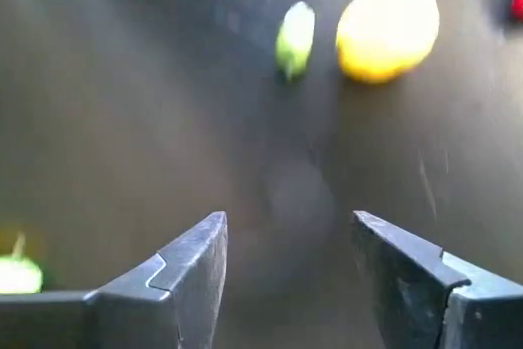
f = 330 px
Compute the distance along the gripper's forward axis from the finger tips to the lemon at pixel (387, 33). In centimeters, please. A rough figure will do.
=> About 11 cm
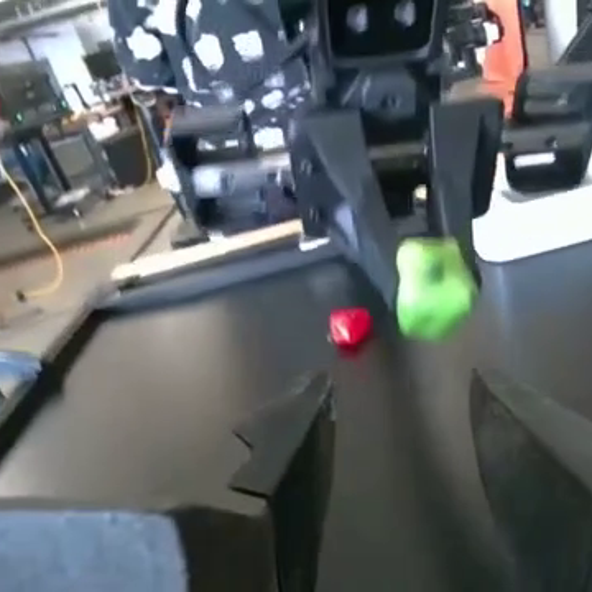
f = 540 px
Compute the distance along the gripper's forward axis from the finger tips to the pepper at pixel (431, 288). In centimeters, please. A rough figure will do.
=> About 5 cm
